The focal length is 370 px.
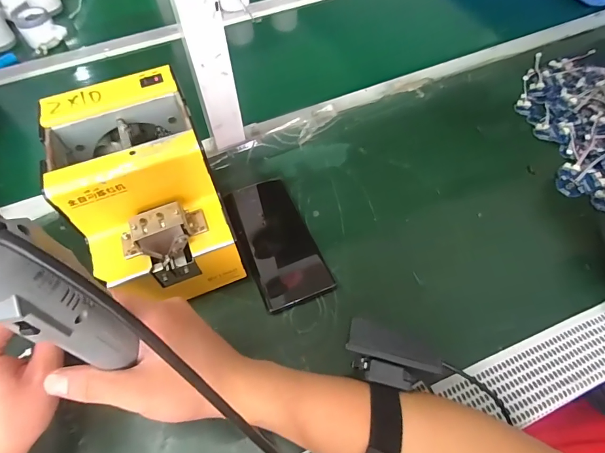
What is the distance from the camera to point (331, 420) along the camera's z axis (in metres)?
0.25

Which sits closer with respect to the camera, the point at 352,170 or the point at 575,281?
the point at 575,281

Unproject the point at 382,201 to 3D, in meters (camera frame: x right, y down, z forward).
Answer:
(0.096, -0.030, 0.445)

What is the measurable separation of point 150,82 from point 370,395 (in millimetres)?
332

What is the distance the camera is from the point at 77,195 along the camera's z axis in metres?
0.29

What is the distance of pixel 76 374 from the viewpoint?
0.23 metres

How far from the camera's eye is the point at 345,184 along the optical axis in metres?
0.46

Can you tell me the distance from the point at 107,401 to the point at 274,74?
0.77 m

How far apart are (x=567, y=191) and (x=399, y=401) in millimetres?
350

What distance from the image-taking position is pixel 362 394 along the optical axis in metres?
0.26

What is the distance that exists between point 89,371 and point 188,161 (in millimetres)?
173

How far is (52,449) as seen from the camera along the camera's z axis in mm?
310

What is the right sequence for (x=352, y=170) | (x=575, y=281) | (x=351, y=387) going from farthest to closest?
(x=352, y=170) → (x=575, y=281) → (x=351, y=387)

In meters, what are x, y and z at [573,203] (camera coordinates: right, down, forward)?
(0.318, -0.027, 0.437)

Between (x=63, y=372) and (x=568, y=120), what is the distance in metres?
0.61

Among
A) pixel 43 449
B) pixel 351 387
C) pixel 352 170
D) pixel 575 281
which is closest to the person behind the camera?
pixel 351 387

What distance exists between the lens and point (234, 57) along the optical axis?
793mm

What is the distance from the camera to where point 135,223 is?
1.025 feet

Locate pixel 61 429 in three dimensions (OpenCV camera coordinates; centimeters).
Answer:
(-20.6, 17.3, 31.5)

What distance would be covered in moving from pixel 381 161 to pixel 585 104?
0.929 ft

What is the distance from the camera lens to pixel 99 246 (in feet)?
1.10

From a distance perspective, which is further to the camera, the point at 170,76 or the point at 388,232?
the point at 388,232

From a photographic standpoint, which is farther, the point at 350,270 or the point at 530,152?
the point at 530,152
